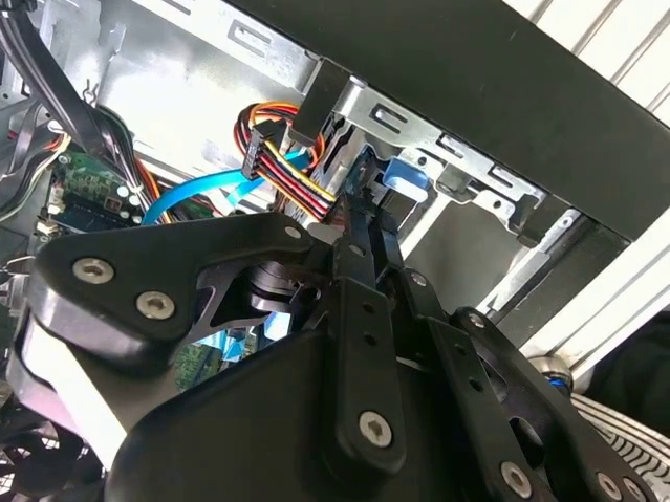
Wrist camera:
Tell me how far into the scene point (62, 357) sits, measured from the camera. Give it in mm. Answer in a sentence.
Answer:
The estimated depth of point (62, 357) from the camera is 66 mm.
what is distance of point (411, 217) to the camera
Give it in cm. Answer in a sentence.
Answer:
In camera coordinates, point (411, 217) has a depth of 16.8 cm.
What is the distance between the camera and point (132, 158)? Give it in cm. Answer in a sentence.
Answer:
The distance between the lens and point (132, 158) is 22.9 cm.
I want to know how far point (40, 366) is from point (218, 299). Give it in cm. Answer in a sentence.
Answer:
As the crow flies, point (40, 366) to point (218, 299) is 3.6 cm.
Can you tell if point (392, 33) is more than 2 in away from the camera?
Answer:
Yes
